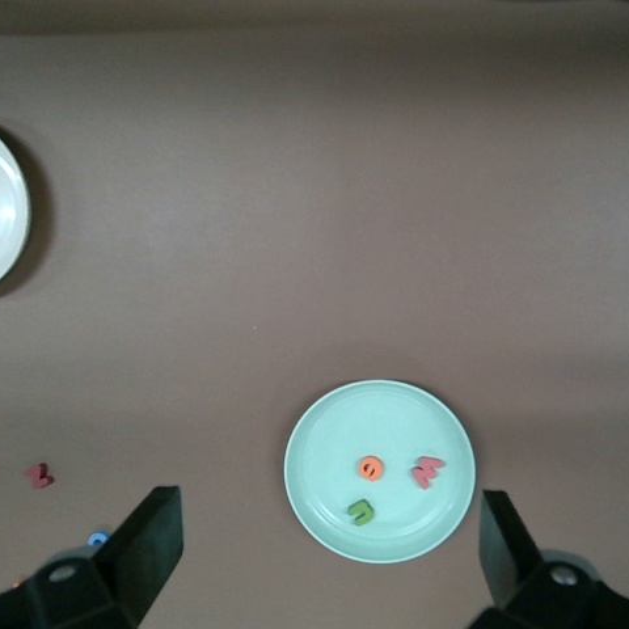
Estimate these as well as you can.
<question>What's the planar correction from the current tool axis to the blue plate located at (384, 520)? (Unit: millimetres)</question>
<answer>31 mm to the right; 206 mm down</answer>
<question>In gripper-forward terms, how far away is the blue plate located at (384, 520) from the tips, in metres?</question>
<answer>0.364 m</answer>
